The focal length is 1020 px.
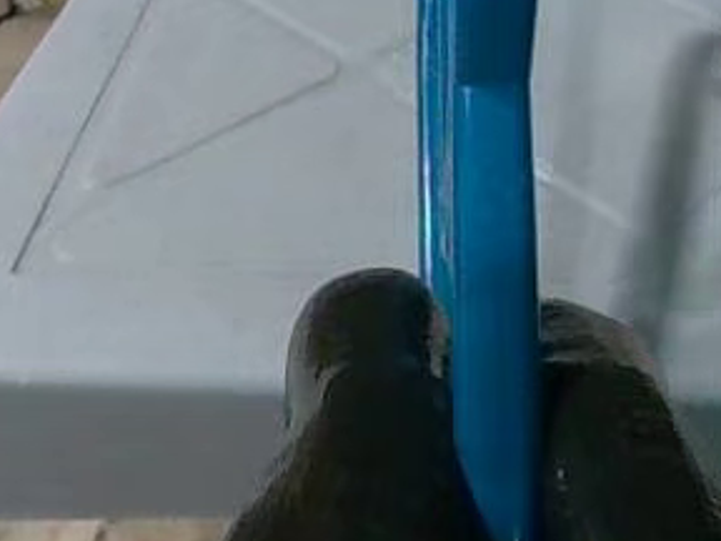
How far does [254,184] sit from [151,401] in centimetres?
6.8

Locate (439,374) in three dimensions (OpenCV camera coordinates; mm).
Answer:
(6, 8, 77)

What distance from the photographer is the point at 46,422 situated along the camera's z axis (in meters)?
0.20

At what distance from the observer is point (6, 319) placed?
20.5cm

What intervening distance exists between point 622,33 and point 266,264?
6.12 inches

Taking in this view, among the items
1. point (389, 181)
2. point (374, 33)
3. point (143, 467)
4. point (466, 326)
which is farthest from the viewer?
point (374, 33)

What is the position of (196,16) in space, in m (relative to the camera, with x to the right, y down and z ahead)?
(-0.052, -0.080, 0.322)

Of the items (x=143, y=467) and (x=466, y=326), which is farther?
(x=143, y=467)

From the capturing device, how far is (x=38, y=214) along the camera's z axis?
0.23 metres

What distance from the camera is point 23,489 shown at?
0.707 feet

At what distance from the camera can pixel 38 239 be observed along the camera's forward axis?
0.745 feet

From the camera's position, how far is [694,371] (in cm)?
19.4

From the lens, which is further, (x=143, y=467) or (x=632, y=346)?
(x=143, y=467)

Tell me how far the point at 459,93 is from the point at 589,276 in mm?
149

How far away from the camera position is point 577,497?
0.07m

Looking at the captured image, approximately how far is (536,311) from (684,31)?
0.27 metres

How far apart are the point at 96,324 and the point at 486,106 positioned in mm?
145

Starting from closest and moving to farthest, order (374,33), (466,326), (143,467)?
(466,326), (143,467), (374,33)

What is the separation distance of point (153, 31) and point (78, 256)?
4.52 inches

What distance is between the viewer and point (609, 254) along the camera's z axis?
0.734ft

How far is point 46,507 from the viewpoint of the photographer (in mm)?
219

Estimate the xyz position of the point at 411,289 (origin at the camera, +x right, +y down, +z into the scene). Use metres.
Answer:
(0.005, 0.002, 0.090)
